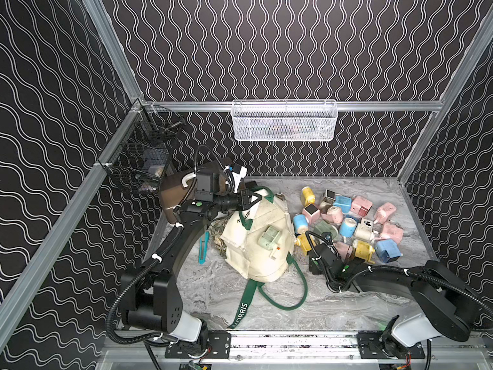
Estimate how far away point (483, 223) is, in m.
0.76
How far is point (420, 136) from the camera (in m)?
1.07
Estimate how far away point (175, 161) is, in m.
1.19
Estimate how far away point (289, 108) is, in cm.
93.3
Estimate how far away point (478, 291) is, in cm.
77.9
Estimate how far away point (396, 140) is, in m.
1.10
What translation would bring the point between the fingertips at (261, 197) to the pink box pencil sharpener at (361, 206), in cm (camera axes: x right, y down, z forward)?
42.7, 3.2, 24.9
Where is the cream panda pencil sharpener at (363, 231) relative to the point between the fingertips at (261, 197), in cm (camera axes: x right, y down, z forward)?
41.1, 13.3, 17.6
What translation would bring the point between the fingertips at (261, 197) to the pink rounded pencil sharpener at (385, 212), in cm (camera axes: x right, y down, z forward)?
50.8, 5.8, 19.4
